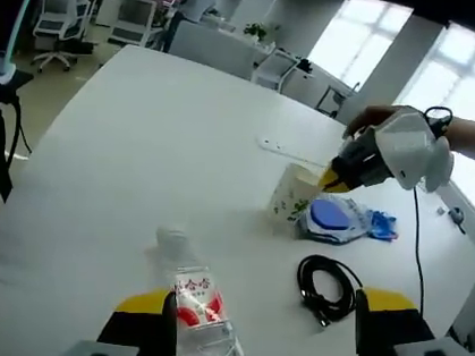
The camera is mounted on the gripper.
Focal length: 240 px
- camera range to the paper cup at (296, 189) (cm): 34.5
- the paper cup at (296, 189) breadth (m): 0.055
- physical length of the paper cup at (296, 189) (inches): 3.7
